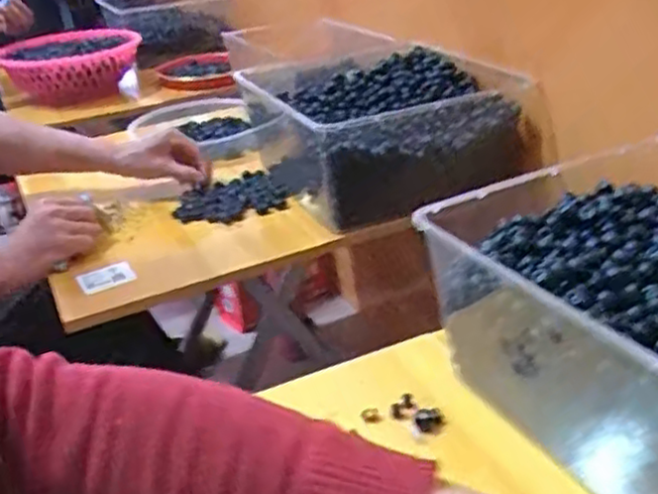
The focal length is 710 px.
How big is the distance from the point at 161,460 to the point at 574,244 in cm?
40.7

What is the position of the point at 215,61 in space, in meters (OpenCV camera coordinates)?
(-0.271, -0.441, 1.691)

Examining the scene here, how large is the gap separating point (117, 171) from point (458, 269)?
0.638m

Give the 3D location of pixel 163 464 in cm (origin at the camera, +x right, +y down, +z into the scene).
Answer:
(-6.4, 8.3, 27.1)

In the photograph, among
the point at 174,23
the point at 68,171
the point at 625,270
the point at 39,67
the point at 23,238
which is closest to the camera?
the point at 625,270

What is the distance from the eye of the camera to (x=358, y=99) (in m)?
1.039

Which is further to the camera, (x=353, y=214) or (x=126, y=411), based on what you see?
(x=353, y=214)

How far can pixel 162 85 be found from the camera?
1598 mm

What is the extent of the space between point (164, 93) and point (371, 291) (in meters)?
0.669

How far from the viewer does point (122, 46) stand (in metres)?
1.557

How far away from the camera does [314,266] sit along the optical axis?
1.666 m

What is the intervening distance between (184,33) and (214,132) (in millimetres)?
784

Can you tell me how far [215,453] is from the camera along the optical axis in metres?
0.270

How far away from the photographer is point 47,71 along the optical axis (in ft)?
4.621

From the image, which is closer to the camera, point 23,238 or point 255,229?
point 23,238

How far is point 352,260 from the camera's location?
1.686 m

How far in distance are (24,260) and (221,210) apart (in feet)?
0.832

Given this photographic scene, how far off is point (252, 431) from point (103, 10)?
197.4cm

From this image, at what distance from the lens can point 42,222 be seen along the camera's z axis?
0.813 m

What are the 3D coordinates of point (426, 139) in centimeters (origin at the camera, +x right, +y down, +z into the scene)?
(11.9, -13.2, 87.6)

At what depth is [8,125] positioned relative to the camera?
37.02 inches

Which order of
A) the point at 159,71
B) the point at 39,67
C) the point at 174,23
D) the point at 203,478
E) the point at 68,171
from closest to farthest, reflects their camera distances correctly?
1. the point at 203,478
2. the point at 68,171
3. the point at 39,67
4. the point at 159,71
5. the point at 174,23

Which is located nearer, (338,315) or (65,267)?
(65,267)
